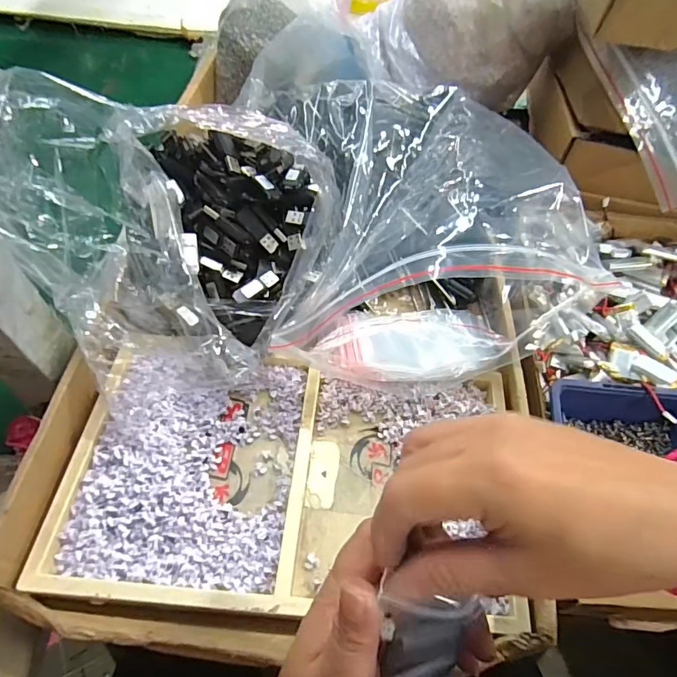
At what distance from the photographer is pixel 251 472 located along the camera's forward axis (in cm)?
35.8

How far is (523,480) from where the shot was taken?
155 millimetres

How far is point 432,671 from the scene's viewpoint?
0.712 feet

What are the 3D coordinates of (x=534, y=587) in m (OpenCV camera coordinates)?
(0.070, 0.088, 0.159)

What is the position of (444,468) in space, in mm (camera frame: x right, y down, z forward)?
(40, 48, 169)

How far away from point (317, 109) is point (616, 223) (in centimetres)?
33.2

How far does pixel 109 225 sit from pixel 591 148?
0.45m

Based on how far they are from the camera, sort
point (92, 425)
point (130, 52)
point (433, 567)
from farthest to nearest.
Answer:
1. point (130, 52)
2. point (92, 425)
3. point (433, 567)

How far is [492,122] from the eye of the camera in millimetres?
419

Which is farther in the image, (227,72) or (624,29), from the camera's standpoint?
(227,72)

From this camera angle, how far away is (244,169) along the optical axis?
41.1 centimetres

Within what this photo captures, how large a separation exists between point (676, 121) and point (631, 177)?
0.08 metres

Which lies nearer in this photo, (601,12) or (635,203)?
(601,12)

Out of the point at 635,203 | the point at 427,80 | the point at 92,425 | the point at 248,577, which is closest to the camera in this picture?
the point at 248,577

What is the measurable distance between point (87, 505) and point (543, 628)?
0.31 m

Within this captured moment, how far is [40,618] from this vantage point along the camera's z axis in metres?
0.27

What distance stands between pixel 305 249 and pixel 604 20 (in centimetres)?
31.7

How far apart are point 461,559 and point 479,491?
33mm

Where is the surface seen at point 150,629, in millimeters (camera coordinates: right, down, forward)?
(-113, 176, 282)

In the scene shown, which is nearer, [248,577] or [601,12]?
[248,577]

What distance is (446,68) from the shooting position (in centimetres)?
52.4

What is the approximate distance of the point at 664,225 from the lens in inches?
18.53

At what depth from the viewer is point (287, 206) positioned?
405 millimetres
